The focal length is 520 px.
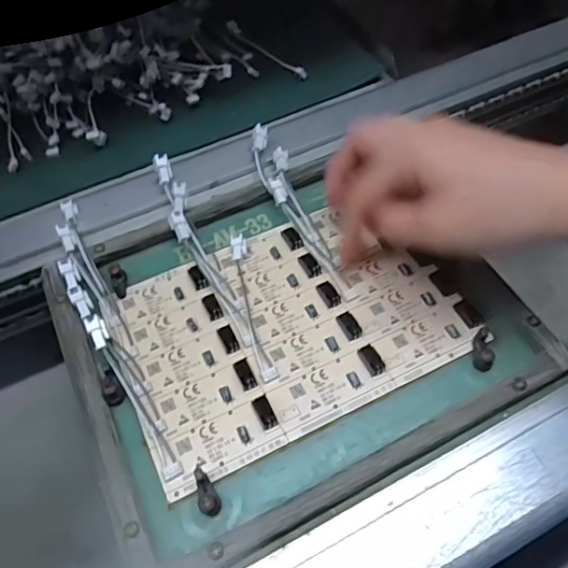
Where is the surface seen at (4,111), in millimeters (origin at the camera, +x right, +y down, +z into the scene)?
(-209, -129, 390)

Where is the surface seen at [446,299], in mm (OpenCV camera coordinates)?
(96, 9, 310)

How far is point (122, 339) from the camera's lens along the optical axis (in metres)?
0.30

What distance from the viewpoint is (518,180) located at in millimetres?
241

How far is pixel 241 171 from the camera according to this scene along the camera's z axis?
36.5cm

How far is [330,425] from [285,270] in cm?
10.0

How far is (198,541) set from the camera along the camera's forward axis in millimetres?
244

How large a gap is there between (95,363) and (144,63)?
24.4 cm

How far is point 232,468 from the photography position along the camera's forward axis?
0.26 metres

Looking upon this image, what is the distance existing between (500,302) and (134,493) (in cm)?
22.2

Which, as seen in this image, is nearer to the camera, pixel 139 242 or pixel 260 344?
pixel 260 344

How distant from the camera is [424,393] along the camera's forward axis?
28.0 cm

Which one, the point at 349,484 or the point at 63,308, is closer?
the point at 349,484

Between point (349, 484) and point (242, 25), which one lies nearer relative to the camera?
point (349, 484)

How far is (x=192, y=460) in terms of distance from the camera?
263 mm

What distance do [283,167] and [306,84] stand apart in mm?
108

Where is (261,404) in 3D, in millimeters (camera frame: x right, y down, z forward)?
(-12, 63, 274)

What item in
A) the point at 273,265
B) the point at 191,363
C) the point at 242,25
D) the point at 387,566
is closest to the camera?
the point at 387,566

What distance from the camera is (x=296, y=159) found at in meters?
0.36

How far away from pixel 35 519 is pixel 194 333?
18.9 centimetres

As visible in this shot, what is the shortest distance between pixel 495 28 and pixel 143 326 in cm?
52.6

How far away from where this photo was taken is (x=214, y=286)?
1.029ft

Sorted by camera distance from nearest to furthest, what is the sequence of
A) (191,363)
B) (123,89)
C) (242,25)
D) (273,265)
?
(191,363)
(273,265)
(123,89)
(242,25)
